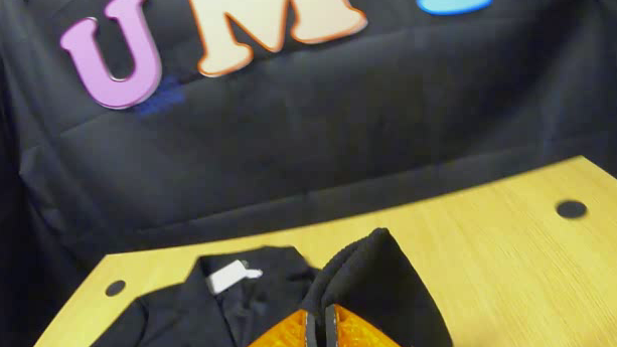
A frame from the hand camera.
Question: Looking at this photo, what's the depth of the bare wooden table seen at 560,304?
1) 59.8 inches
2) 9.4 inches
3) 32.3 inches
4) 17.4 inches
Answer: 2

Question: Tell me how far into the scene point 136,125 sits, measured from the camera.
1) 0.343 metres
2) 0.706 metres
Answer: 2

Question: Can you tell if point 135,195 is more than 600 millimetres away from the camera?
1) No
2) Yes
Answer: 2

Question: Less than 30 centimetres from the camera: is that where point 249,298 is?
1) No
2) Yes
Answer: 1

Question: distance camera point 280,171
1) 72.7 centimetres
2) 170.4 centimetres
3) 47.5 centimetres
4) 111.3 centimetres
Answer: 1

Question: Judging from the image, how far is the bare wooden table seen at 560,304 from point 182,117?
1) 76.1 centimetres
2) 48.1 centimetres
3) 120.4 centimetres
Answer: 1

